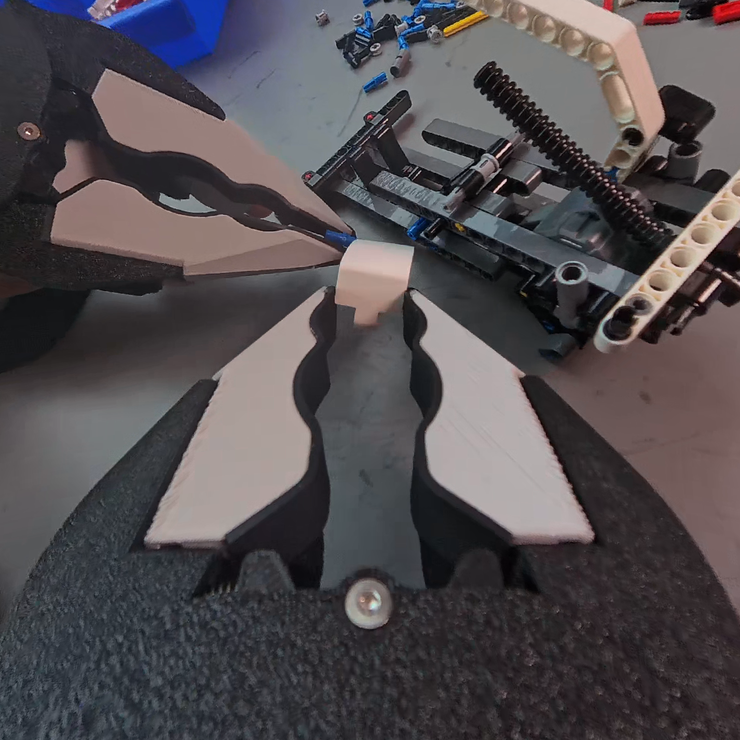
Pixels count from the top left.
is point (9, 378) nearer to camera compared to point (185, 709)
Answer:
no
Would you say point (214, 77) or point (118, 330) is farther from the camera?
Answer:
point (214, 77)
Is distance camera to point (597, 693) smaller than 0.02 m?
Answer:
no
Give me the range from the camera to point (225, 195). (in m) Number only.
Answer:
0.163
